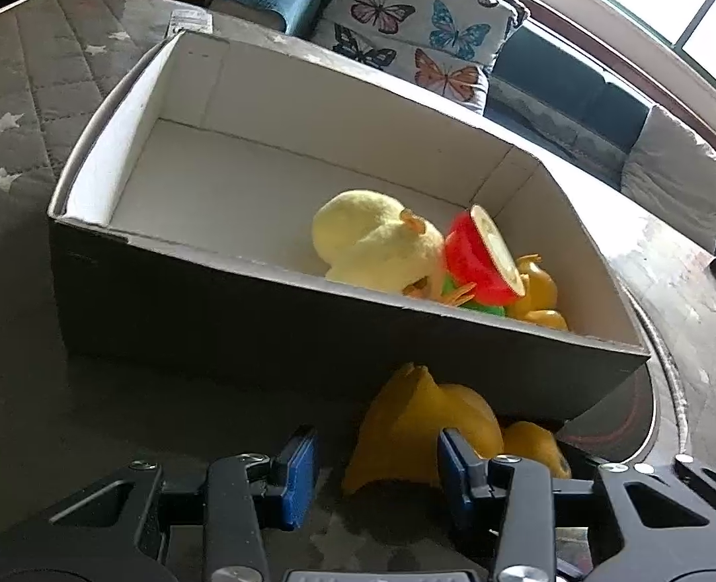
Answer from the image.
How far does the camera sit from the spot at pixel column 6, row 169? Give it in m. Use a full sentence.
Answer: Along the camera's viewing axis, the spot at pixel column 6, row 169 is 0.228 meters out.
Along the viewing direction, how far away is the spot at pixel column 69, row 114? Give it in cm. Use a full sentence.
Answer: The distance between the lens and the spot at pixel column 69, row 114 is 28.1 centimeters.
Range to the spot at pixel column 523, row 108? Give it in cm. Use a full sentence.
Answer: The distance between the lens and the spot at pixel column 523, row 108 is 175.8 centimeters.
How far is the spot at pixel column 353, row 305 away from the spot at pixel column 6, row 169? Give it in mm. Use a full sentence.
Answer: distance from the spot at pixel column 353, row 305 to the spot at pixel column 6, row 169 is roughly 229 millimeters
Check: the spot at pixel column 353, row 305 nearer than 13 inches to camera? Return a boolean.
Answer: true
